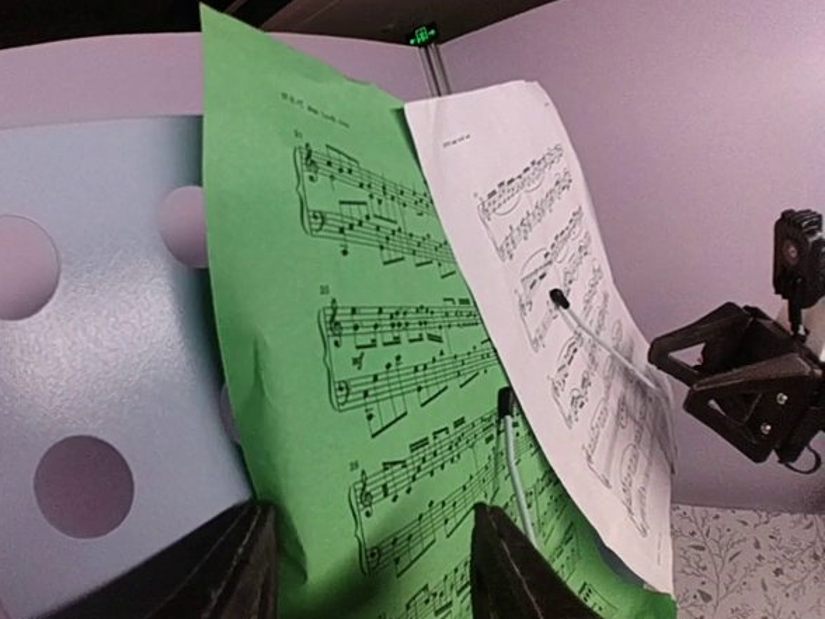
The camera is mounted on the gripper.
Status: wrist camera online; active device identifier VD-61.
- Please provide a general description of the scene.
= Green and white sheets of printed music rest against a pale panel with round holes, with thin wire-like arms ending in dark tips in front of them. Dark gripper fingers appear at the bottom edge, and another dark, jaw-like mechanism is visible at the right. Behind them are a plain wall, a patterned surface at the lower right and an illuminated sign near the ceiling.
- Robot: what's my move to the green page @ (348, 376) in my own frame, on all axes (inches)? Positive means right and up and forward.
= (-0.2, 0.8, 1.1)
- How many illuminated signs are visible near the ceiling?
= One
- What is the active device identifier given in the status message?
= The active device identifier is VD-61.
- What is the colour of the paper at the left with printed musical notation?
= The paper at the left is green.
